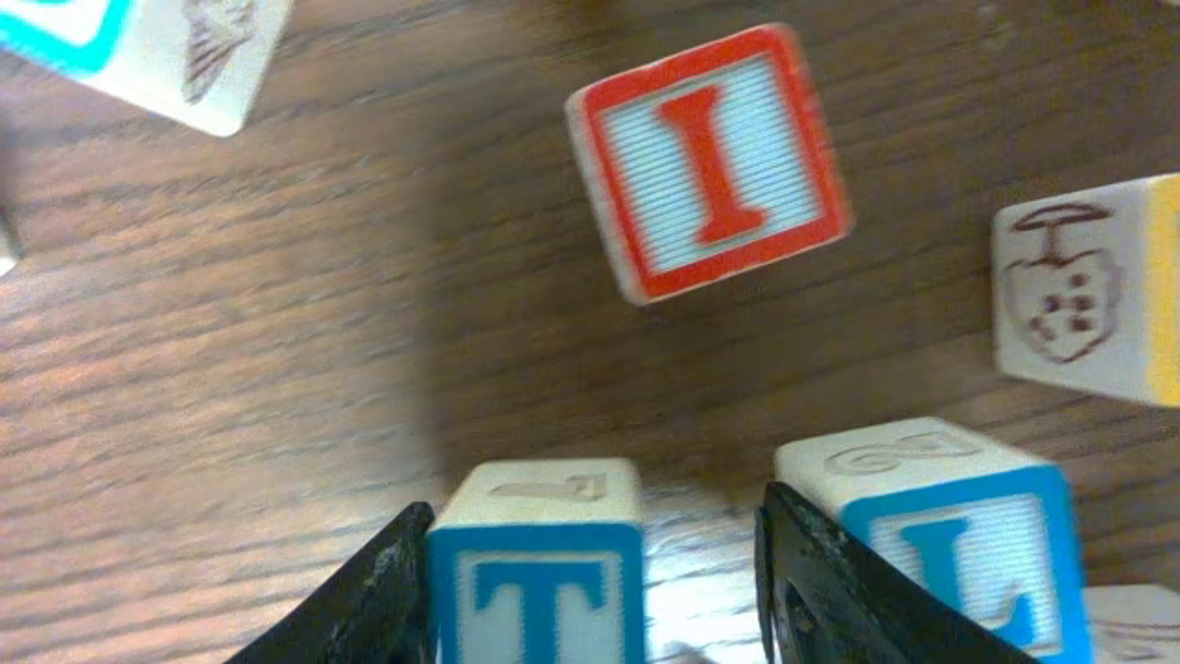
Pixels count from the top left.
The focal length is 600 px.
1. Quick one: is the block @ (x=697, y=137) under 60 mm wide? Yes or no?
yes
